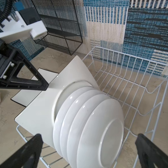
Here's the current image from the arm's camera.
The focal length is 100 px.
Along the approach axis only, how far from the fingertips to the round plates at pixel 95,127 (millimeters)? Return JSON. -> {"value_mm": 86}
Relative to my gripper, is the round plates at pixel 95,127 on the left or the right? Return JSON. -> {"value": "right"}
